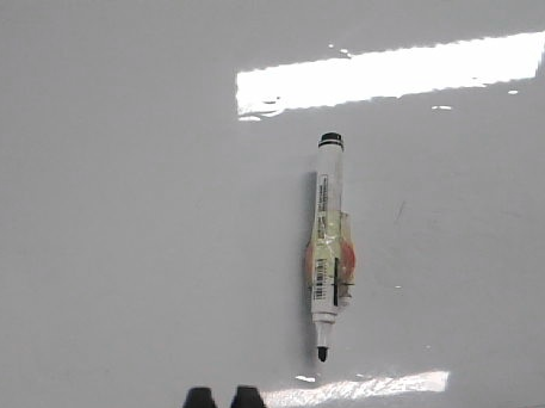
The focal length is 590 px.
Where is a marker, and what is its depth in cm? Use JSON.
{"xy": [329, 251], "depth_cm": 33.2}
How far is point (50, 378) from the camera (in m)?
0.350
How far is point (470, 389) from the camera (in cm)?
34.0
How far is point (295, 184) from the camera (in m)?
0.380
